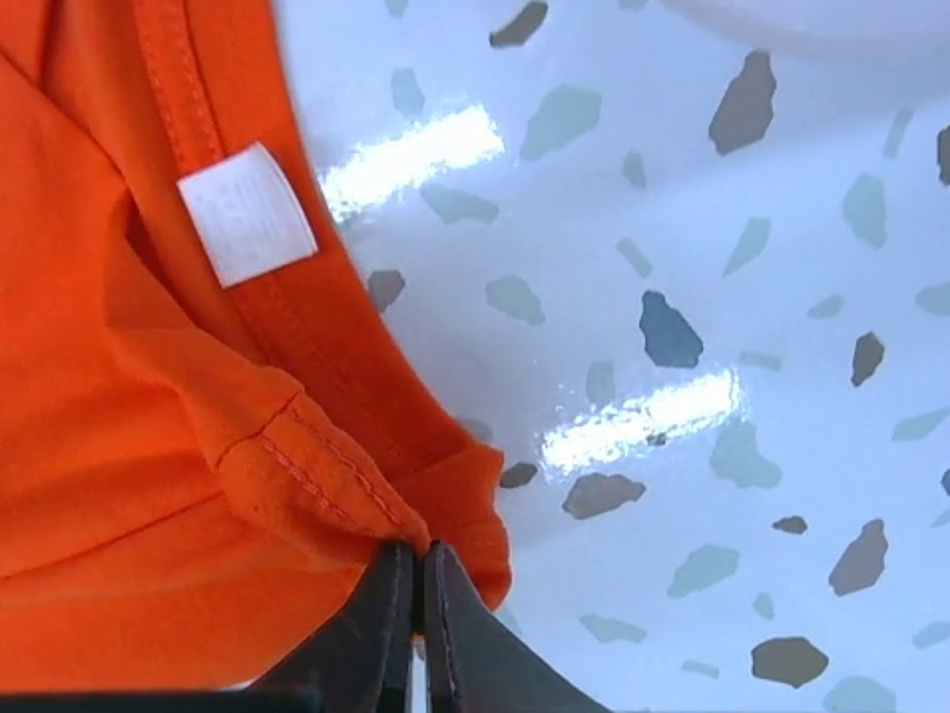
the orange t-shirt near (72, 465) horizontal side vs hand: left
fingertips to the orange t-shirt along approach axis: 1.7 inches
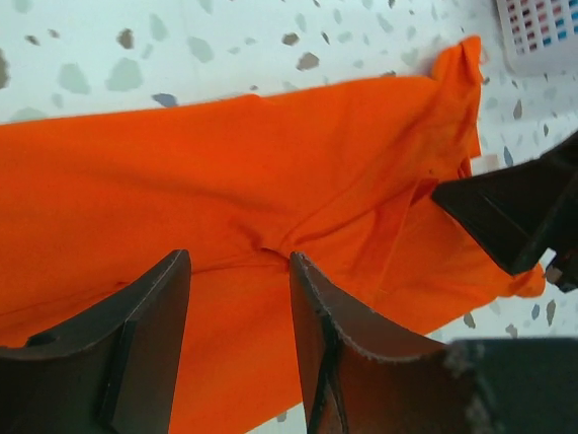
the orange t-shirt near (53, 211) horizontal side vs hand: left
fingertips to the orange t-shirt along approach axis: 2.1 inches
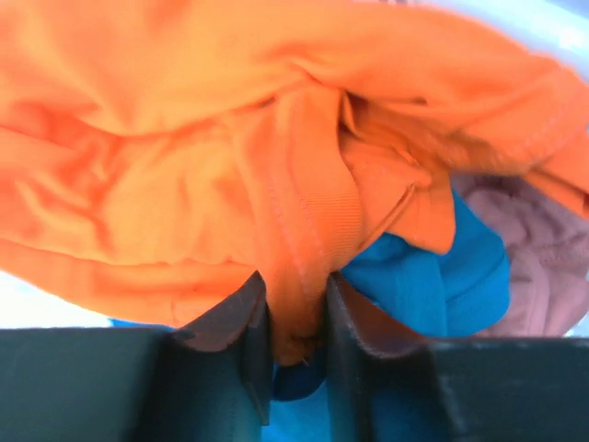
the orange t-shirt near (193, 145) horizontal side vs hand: left
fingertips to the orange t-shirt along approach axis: 2.7 inches
